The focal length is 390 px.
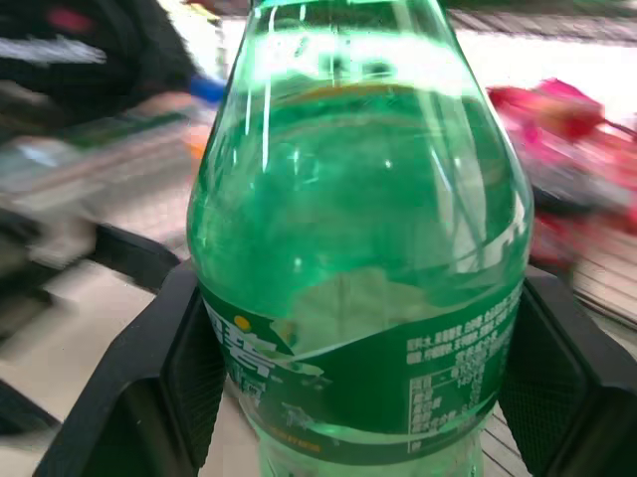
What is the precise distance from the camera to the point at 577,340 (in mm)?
61

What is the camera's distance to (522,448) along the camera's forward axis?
7.0 cm

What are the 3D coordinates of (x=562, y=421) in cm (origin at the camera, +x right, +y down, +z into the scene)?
(3.9, 2.9, 6.1)

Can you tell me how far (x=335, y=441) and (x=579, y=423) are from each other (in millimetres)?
37

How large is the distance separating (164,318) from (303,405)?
27 mm

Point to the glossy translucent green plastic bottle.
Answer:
[358, 248]

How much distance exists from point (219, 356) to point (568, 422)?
0.192 ft

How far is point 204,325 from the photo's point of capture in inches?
2.67

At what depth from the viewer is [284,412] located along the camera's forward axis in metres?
0.062

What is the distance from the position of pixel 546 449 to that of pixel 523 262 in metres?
0.032

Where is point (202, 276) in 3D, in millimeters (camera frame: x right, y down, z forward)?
(-18, 6, 63)

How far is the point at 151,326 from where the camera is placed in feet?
0.212

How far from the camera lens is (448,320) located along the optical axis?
5.5 centimetres

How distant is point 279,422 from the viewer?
6.3cm

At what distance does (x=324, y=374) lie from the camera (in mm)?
57
